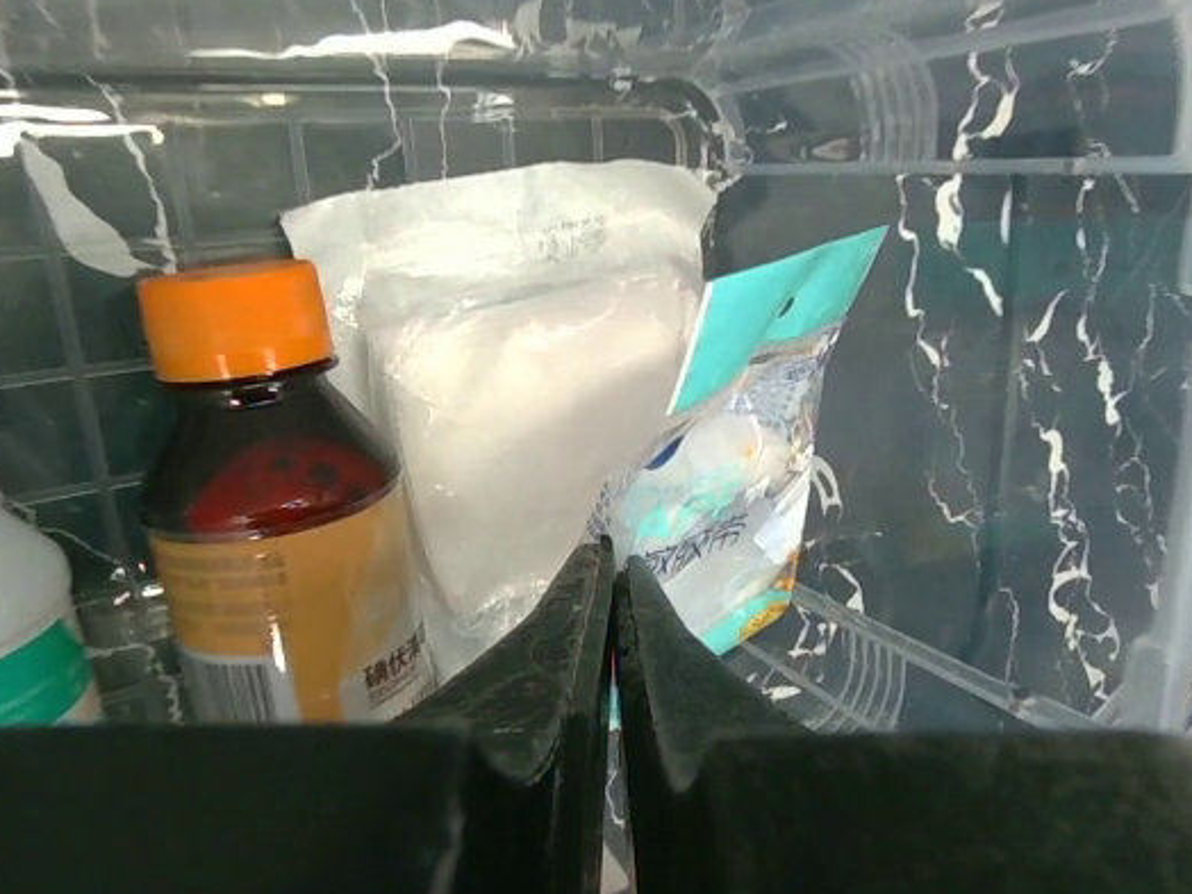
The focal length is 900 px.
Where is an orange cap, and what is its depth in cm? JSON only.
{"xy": [221, 321], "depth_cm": 13.8}
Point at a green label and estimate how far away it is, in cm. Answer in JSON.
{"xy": [35, 683], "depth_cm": 13.3}
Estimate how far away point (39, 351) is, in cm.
15.7
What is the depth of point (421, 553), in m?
0.181
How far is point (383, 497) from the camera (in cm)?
15.6
